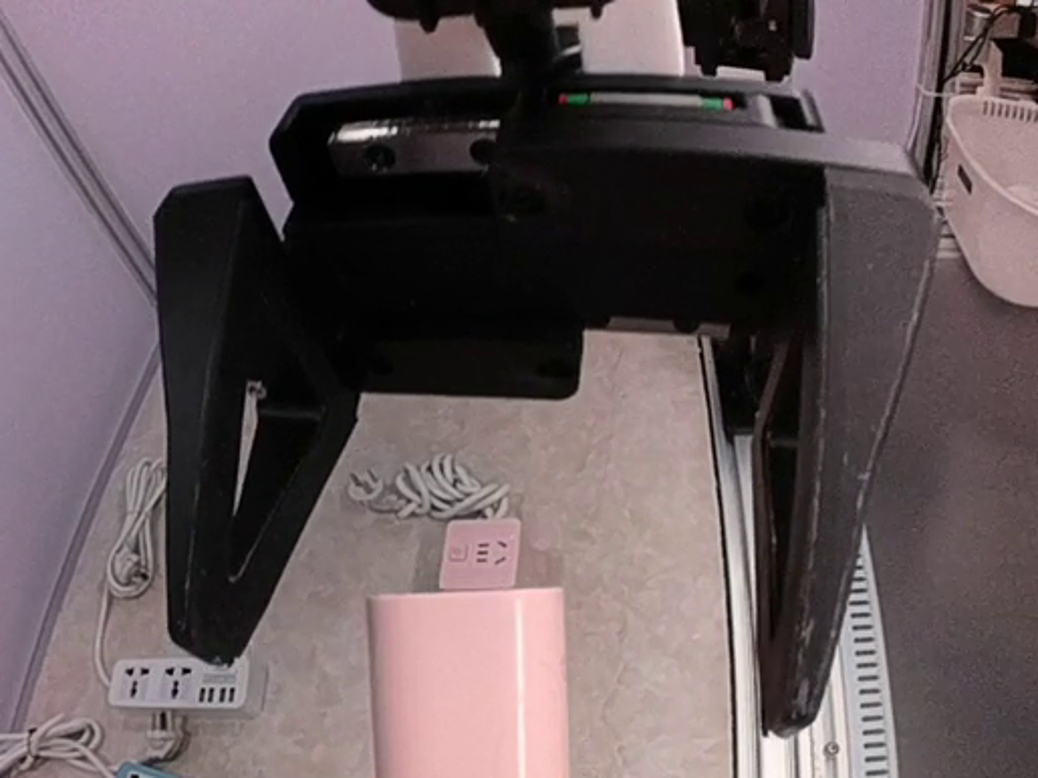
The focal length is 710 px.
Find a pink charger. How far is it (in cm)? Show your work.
Location: (468, 664)
Opposite edges: (376, 749), (567, 741)
Span in pixels = sqrt((567 - 376)^2 + (749 - 741)^2) = 191 px
True span ≈ 2.5 cm
Depth = focal length * true span / span in pixels = 710 * 2.5 / 191 = 9.3 cm
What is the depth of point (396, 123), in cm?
10.8
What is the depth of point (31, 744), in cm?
60.2
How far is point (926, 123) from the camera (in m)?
0.608
